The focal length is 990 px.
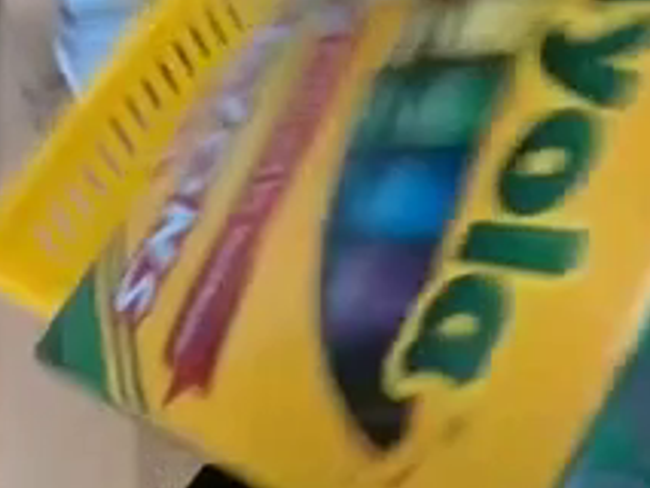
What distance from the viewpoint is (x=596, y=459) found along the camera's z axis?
0.253ft

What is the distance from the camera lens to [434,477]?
0.078m

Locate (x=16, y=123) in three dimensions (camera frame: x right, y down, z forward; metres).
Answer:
(-0.105, -0.041, 0.329)

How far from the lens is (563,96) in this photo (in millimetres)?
89

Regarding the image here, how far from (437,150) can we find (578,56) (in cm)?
1.4

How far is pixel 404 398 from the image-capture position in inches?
3.21

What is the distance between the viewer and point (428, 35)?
0.325 ft

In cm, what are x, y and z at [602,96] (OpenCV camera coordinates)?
(2.2, -1.2, 8.8)

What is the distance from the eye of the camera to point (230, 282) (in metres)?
0.097

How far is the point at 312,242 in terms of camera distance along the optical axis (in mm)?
94

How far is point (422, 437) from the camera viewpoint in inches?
3.13

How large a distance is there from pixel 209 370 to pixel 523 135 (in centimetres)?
3.4

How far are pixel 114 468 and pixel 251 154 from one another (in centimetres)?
17.9

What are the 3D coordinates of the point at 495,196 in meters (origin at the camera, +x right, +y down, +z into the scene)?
(0.014, -0.004, 0.087)

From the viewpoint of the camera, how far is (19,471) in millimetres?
264
